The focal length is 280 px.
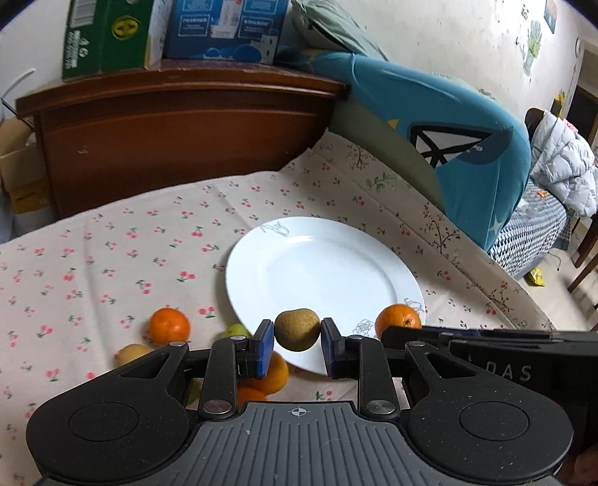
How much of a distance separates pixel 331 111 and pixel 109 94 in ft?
1.136

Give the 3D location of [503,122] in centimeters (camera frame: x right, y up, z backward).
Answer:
(22.3, 14.9, -21.8)

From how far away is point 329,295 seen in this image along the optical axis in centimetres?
27.4

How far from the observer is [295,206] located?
0.387m

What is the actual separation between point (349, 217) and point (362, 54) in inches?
13.04

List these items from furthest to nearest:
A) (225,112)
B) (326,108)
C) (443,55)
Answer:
(443,55) > (326,108) > (225,112)

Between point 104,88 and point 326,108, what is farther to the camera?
point 326,108

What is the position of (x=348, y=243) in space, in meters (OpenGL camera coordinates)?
(0.059, 0.017, -0.337)

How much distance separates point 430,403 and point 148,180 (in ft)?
1.379

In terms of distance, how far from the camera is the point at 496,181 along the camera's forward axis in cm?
24.1

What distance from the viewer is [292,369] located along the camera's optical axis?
0.209 meters

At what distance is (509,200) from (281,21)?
520mm

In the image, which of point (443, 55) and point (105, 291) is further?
point (443, 55)

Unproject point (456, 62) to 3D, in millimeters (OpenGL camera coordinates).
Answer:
(701, 873, -872)

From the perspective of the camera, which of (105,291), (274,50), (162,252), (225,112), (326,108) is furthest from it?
(274,50)

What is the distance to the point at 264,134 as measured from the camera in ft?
1.312

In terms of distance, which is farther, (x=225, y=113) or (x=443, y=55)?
(x=443, y=55)

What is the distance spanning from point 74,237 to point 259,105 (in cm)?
30.6

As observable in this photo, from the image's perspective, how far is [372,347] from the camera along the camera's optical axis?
95 millimetres

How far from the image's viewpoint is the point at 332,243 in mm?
335

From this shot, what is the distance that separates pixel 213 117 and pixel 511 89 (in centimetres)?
186.5

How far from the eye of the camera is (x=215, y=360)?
8.4 cm

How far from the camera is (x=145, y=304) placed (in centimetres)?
21.8
